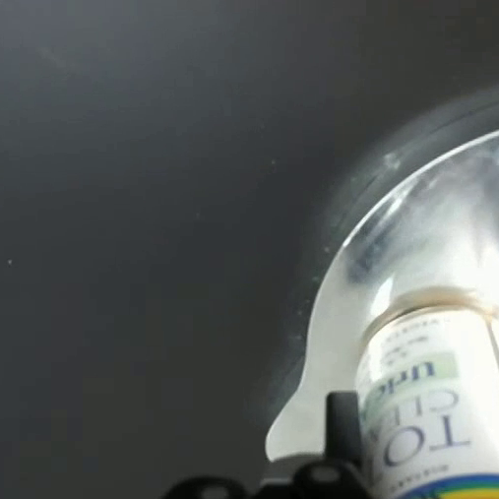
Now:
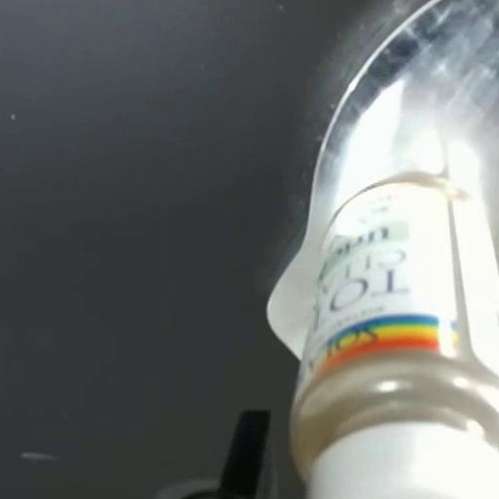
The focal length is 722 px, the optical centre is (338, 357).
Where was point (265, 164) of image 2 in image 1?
[261, 302]
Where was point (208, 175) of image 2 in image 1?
[204, 312]
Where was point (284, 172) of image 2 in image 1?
[281, 309]
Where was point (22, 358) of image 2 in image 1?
[20, 480]
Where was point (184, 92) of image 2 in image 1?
[180, 237]
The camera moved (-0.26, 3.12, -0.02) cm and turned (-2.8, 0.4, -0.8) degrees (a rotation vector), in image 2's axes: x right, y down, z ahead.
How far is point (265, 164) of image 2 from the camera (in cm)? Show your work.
In image 1: (261, 302)
Lens distortion: small
With the camera's turn undone = (261, 302) rotated by (2.8, -0.4, 0.8) degrees = (257, 265)
Disparity in y = 265 - 164 = 101 px
Pixels from centre = 265 - 357 = -92 px
Depth = (focal length × move down - pixels from centre × move ahead) / disparity = (722 × 3.12 - (-92) × (-0.02)) / 101 = (2252.64 - 1.84) / 101 = 2250.8 / 101 = 22.3 cm
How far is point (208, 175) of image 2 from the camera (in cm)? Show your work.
In image 1: (204, 312)
Lens distortion: small
With the camera's turn undone = (204, 312) rotated by (2.8, -0.4, 0.8) degrees = (199, 274)
Disparity in y = 274 - 175 = 99 px
Pixels from centre = 274 - 357 = -83 px
Depth = (focal length × move down - pixels from centre × move ahead) / disparity = (722 × 3.12 - (-83) × (-0.02)) / 99 = (2252.64 - 1.66) / 99 = 2250.98 / 99 = 22.7 cm
